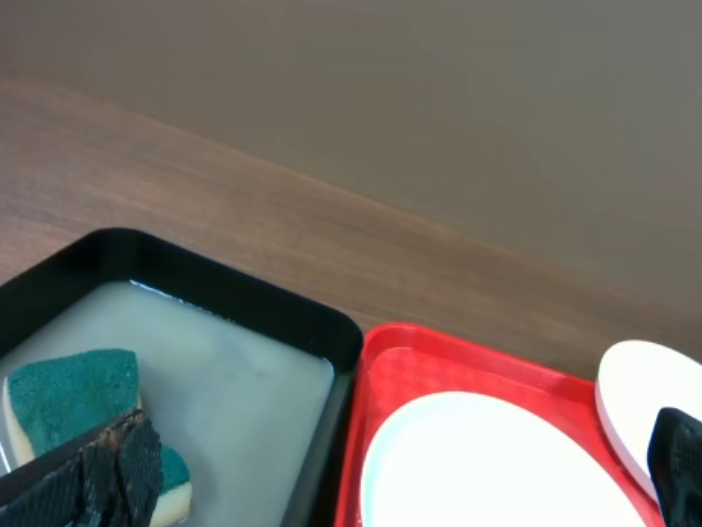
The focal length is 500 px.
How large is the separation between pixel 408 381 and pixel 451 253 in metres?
0.238

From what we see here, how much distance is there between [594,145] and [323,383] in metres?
0.432

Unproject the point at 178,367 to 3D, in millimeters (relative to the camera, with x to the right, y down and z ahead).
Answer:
(-101, 62, 307)

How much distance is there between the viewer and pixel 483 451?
1.058ft

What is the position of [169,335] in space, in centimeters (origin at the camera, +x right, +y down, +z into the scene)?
(-11.3, 4.6, 32.5)

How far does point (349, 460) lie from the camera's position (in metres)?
0.274

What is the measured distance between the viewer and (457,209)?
611mm

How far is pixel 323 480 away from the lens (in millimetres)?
263

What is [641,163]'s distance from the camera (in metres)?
0.554

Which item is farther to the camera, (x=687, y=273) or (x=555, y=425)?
(x=687, y=273)

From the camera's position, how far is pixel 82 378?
0.804ft

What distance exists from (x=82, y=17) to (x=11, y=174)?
0.755 ft

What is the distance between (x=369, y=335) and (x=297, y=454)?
0.109 metres

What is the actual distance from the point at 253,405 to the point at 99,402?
0.087 metres

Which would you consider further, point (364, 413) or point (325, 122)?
point (325, 122)

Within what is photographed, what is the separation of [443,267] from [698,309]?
410 millimetres

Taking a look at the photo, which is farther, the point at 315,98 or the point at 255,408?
the point at 315,98

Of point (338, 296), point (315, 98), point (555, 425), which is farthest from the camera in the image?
point (315, 98)

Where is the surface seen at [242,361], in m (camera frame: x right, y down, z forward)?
(-0.068, 0.063, 0.326)

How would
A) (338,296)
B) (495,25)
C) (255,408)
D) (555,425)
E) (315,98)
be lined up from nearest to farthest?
1. (255,408)
2. (555,425)
3. (338,296)
4. (495,25)
5. (315,98)

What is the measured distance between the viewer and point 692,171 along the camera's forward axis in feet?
1.806

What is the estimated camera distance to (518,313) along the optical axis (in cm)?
50.1

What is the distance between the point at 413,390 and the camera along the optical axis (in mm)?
352
